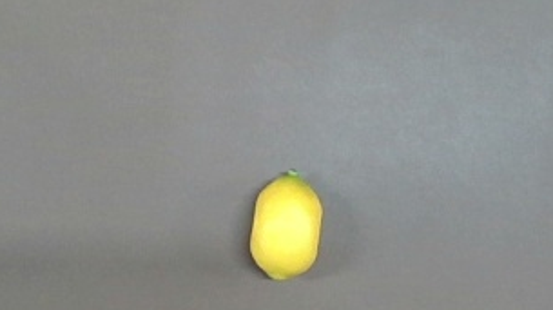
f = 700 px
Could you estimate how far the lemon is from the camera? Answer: approx. 56.9 cm
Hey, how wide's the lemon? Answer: approx. 5.6 cm
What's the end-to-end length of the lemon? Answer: approx. 9.3 cm
